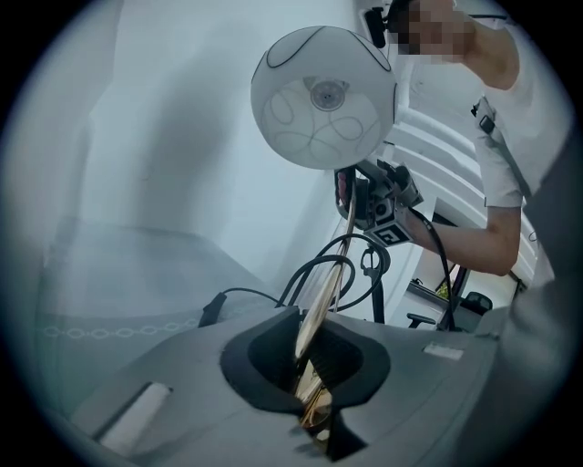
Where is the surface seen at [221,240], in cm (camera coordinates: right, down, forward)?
(-28.1, 2.4, 50.7)

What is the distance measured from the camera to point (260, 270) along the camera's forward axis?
2.980 ft

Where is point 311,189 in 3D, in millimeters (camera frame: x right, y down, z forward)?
(165, -391, 1154)

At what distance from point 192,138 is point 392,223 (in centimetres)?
45.6

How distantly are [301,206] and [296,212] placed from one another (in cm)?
8.5

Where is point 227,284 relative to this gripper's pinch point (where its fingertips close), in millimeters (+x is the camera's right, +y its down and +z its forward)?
(-137, 45, 136)

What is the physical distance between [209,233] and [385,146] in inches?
55.76

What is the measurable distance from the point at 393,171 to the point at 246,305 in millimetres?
336

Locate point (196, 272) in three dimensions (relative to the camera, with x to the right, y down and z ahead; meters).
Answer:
(-0.185, 0.073, 0.226)

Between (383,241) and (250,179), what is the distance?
494 millimetres

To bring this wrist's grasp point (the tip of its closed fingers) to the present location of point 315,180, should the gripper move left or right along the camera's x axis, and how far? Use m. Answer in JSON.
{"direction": "right", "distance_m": 0.188}

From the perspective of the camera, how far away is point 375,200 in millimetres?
194

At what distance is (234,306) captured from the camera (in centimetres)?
20.0

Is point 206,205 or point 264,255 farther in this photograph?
point 264,255

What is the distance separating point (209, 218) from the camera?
0.42 m

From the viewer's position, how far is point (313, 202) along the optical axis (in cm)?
122.3

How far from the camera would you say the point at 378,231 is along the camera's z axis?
7.54 inches

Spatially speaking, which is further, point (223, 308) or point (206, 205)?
point (206, 205)

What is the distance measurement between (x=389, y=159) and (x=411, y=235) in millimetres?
1161

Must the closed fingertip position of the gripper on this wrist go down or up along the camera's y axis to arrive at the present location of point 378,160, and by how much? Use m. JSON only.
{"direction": "up", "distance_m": 0.166}

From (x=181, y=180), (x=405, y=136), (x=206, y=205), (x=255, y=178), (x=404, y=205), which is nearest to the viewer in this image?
(x=404, y=205)

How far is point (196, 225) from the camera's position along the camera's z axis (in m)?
0.38

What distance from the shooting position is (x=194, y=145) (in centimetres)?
27.0

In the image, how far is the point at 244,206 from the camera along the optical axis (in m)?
0.55

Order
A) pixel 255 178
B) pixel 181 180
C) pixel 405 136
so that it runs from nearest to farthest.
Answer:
pixel 181 180 → pixel 255 178 → pixel 405 136

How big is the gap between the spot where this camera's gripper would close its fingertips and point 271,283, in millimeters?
1184

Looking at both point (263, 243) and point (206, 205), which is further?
point (263, 243)
